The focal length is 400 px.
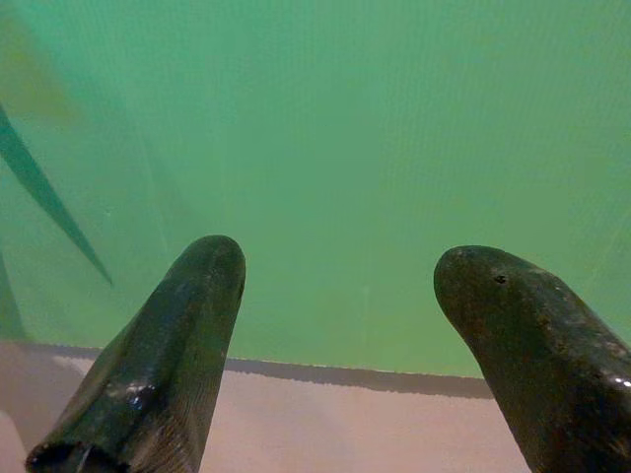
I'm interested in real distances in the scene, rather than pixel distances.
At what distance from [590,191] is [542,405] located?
0.512ft

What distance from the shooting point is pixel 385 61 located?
0.537ft

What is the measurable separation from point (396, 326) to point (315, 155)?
4.72 inches

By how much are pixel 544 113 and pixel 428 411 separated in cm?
22.9

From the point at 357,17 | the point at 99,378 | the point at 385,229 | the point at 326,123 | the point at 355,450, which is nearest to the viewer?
the point at 99,378

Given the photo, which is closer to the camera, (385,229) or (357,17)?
(357,17)

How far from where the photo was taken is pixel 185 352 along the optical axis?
0.061 meters

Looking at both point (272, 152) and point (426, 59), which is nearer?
point (426, 59)

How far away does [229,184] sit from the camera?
20.3 centimetres

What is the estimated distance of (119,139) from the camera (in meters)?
0.195

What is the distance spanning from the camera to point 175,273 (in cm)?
7.8

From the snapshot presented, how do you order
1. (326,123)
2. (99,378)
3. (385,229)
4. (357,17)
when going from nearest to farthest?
1. (99,378)
2. (357,17)
3. (326,123)
4. (385,229)

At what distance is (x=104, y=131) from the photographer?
19.4cm

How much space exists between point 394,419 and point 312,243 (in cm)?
18.3

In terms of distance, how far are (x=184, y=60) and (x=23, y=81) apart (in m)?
0.080

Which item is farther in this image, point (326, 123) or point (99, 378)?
point (326, 123)

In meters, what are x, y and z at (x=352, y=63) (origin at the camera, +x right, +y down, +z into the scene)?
(0.015, -0.070, 0.165)

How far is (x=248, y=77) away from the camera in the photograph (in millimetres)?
173

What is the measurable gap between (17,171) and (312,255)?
6.46 inches

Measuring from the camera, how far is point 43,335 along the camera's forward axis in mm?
294

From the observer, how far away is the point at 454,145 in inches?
7.09

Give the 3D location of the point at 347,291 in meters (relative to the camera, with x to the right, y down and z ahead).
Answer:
(0.018, 0.035, 0.233)

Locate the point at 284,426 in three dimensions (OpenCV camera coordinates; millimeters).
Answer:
(-27, 165, 338)
